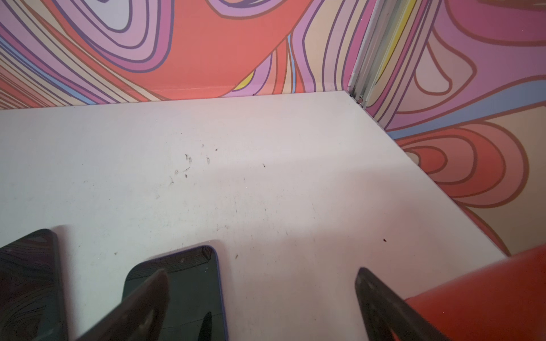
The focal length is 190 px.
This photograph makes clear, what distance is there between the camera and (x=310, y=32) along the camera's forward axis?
35.5cm

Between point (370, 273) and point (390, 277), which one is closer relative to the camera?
point (370, 273)

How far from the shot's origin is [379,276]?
165 millimetres

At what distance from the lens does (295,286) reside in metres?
0.158

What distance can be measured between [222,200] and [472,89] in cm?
32.3

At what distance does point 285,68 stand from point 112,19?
0.983ft

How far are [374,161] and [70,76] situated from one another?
52.7 centimetres

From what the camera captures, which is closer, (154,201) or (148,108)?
(154,201)

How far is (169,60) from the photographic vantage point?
0.352 m

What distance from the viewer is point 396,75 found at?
1.117 ft

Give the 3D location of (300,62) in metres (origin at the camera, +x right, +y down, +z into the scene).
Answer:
(0.075, -0.205, 0.387)

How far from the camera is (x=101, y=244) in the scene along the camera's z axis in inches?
6.97

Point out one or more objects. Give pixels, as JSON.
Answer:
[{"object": "red cup", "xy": [487, 297]}]

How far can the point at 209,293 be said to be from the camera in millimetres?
148

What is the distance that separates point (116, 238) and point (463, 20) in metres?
0.454

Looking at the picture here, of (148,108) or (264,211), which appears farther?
(148,108)

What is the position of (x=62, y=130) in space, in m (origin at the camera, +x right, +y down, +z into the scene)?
(-0.309, -0.058, 0.292)

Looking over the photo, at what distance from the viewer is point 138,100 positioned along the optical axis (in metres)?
0.383
